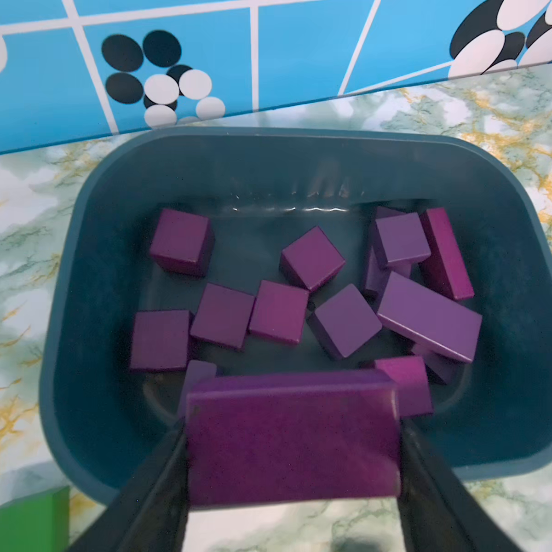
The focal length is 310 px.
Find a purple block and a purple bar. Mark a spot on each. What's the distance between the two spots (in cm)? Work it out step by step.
Purple block: at (290, 438), depth ≈ 8.4 cm
Purple bar: at (428, 319), depth ≈ 18.1 cm
Offset across the image ≈ 8.2 cm
Depth offset = 18.1 − 8.4 = 9.7 cm
Total distance = √(offset across the image² + depth offset²) = √(8.2² + 9.7²) = 12.7 cm
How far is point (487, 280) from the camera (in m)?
0.202
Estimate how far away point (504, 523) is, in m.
0.181
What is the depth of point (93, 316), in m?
0.148
